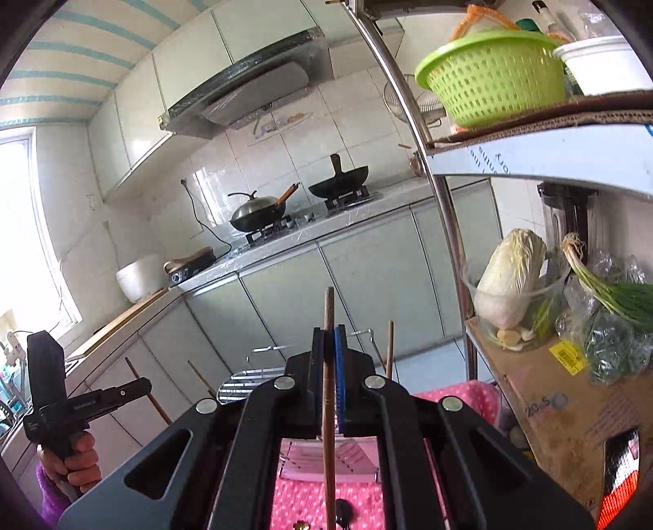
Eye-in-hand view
Pixel <176, 281> vs pixel <431, 420>, which is nearer the lens? Reply in plain English.
Of pixel <176, 281> and pixel <431, 420>, the one in front from the camera's view is pixel <431, 420>.

Compute the depth of pixel <192, 393> in camera coordinates. In cm, please. Reply in plain English.
The depth at pixel <192, 393> is 98.2 cm.

With pixel <456, 416> as zero, what's the depth of pixel <277, 157> in cm? Reply in plain English.
Along the viewing axis, pixel <277, 157> lies beyond pixel <456, 416> by 137.4 cm.

Could you estimate how far pixel <142, 295> is from the camera in cm? Reply in plain English.
Pixel <142, 295> sits 116.6 cm from the camera.

i need the depth for pixel <249, 228>
In cm, please. Reply in plain English.
In this image, the depth of pixel <249, 228> is roughly 125.5 cm.

